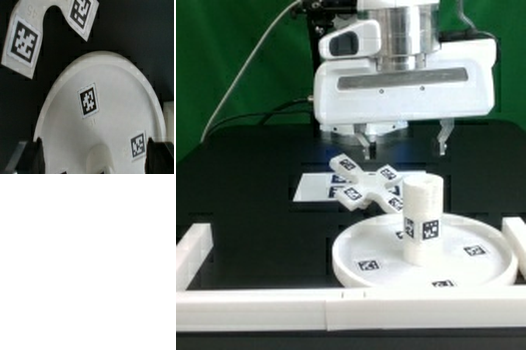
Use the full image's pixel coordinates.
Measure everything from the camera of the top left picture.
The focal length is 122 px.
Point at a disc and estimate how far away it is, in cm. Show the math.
Location: (93, 85)
Endpoints: (40, 112), (161, 112)
Size in the image = 161 - 40 = 121 px
True size ≈ 16.5 cm
Distance from the camera = focal length · true size / size in the image = 122 · 16.5 / 121 = 16.6 cm
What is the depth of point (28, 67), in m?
0.13
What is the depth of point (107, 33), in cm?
16.5
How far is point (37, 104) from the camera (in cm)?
17.7
